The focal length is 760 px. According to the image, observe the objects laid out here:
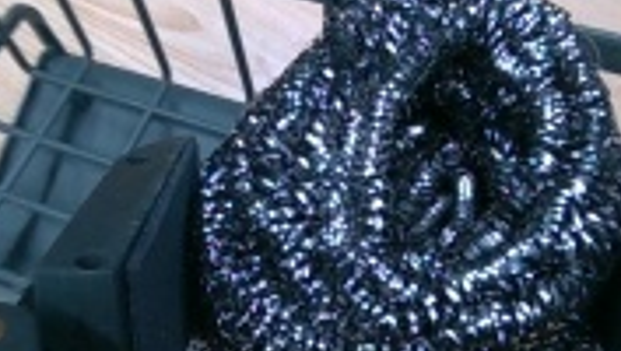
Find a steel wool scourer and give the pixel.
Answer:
(405, 233)

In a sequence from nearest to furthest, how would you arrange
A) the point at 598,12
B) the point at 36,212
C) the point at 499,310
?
the point at 499,310
the point at 36,212
the point at 598,12

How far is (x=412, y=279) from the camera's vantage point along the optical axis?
81 mm

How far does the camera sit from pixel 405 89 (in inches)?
3.53

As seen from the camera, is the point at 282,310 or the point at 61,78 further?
the point at 61,78

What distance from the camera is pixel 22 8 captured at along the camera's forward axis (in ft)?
0.739

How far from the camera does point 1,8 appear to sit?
1.015 ft

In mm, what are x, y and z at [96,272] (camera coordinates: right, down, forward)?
(-20, 9, 73)

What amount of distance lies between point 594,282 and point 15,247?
0.595 feet

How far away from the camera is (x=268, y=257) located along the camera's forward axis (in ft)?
0.285

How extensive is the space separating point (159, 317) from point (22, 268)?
15.3 centimetres

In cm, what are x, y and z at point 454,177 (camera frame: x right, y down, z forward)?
(1.7, 0.0, 9.1)

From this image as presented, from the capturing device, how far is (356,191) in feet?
0.280

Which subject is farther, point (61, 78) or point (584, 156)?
point (61, 78)

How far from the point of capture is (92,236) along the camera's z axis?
80 millimetres

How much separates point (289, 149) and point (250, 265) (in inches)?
0.56

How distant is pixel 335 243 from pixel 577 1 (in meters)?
0.233

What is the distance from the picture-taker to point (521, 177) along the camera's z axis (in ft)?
0.285
